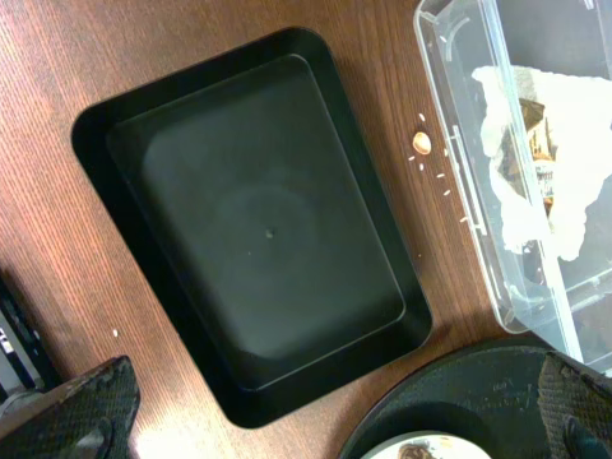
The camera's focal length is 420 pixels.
> pixel (x=430, y=228) or pixel (x=65, y=137) nearer to camera
pixel (x=65, y=137)
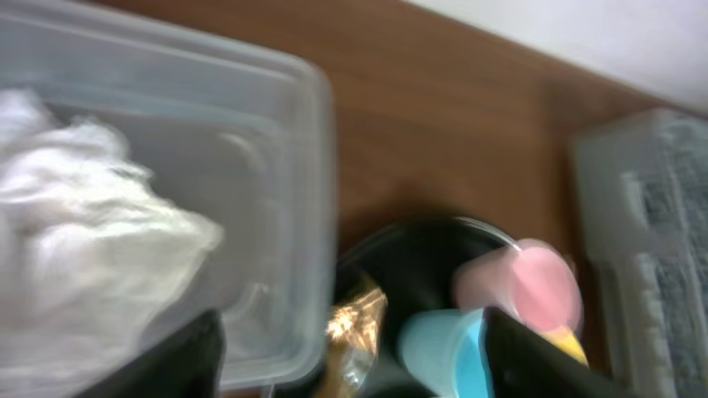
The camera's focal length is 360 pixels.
> pixel (x=201, y=58) or pixel (x=544, y=33) nearer to camera
pixel (x=201, y=58)
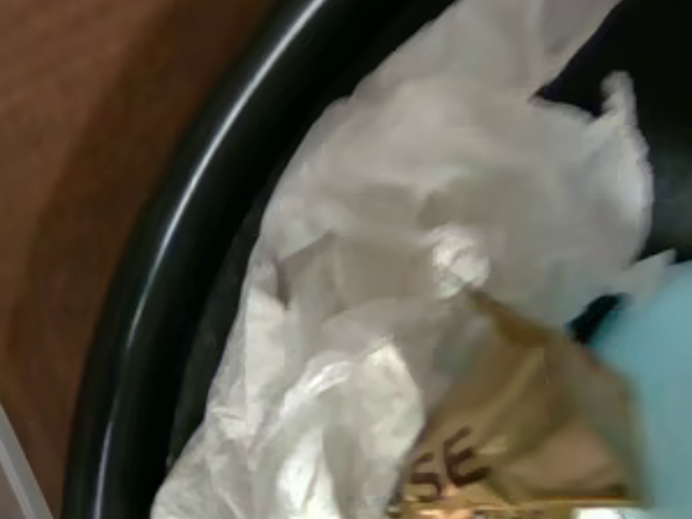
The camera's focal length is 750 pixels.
> pixel (x=602, y=103) or pixel (x=484, y=135) nearer to camera
pixel (x=484, y=135)
